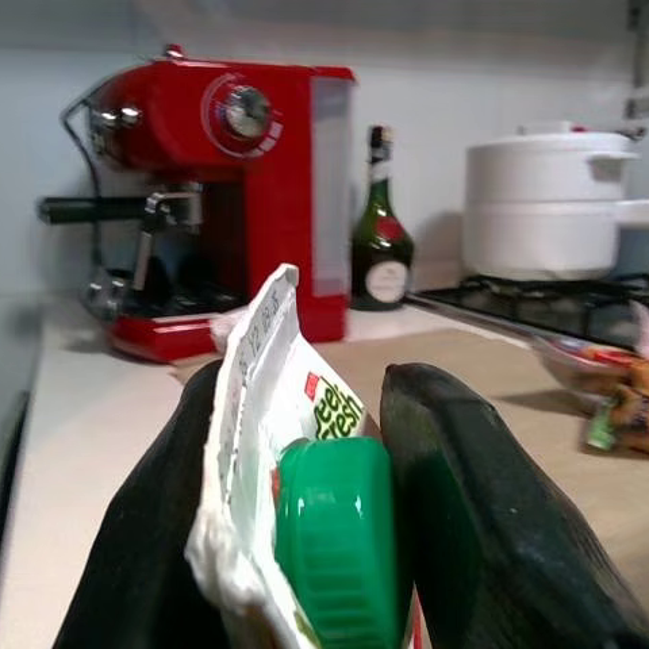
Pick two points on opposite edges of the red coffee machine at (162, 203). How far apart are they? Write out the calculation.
Actual span: about 30.1 cm
Edges: (42, 200), (349, 208)
Apparent span = sqrt((349 - 42)^2 + (208 - 200)^2) = 307 px
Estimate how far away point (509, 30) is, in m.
0.845
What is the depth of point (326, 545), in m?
0.065
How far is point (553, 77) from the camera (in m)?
0.888
